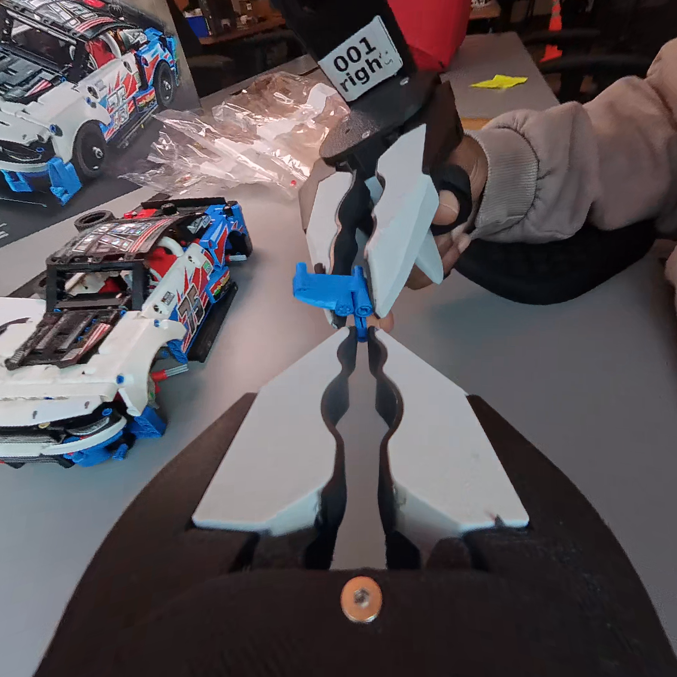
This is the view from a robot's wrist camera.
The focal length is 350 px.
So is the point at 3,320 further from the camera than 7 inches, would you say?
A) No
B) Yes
B)
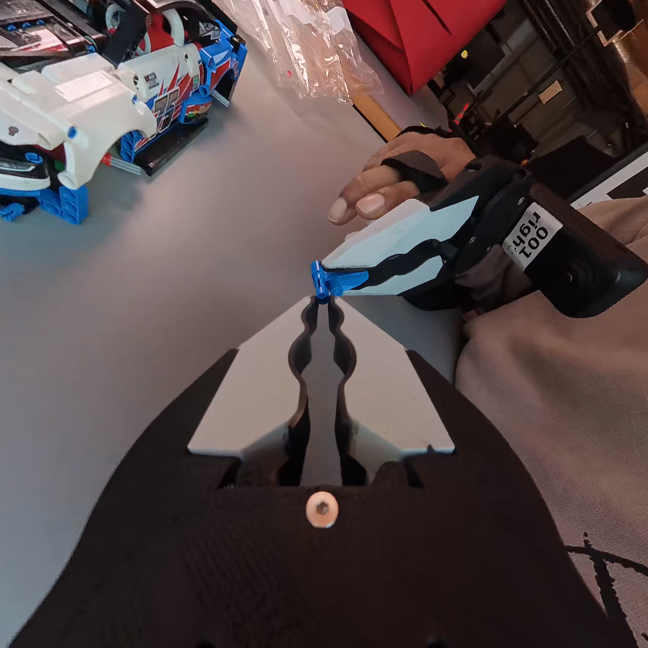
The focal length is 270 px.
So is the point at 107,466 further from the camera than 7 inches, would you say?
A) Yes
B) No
B)
